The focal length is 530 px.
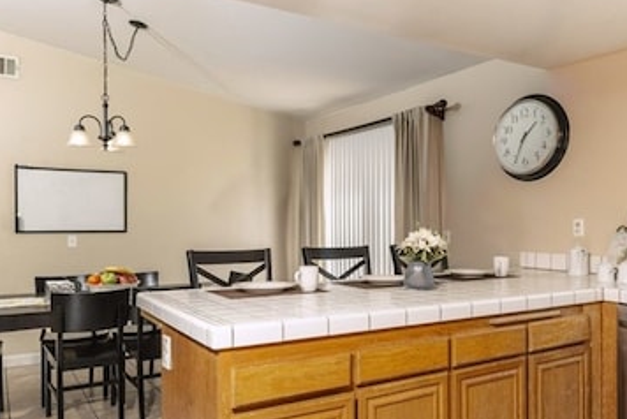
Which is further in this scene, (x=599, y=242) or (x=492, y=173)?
(x=492, y=173)

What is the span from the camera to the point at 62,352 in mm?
3307

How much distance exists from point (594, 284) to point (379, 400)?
4.86ft

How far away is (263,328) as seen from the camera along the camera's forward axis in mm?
1563

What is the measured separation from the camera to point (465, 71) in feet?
13.5

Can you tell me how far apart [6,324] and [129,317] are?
76cm

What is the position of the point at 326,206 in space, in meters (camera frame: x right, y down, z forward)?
(0.15, -0.02, 5.86)

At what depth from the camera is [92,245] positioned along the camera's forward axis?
17.2ft

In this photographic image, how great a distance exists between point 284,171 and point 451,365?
15.3ft

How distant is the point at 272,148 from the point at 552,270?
3.75m

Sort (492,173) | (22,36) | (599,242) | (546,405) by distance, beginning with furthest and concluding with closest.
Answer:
(22,36) > (492,173) > (599,242) > (546,405)

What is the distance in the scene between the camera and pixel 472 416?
1.99 m

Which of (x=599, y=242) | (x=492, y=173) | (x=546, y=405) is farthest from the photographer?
(x=492, y=173)

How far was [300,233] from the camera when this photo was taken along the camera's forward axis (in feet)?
20.2

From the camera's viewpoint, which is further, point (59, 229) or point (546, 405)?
point (59, 229)

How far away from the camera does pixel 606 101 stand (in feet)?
10.3

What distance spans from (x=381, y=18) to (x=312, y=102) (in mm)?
3098

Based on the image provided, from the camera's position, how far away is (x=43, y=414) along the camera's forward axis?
3.60 m

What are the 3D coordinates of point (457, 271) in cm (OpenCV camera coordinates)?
(85, 37, 311)

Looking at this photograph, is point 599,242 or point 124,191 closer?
point 599,242

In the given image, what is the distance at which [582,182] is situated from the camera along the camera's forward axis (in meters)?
3.23

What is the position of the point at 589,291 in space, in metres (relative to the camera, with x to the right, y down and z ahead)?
(1.29, 0.39, 2.43)

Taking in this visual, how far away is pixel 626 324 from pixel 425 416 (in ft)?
3.81
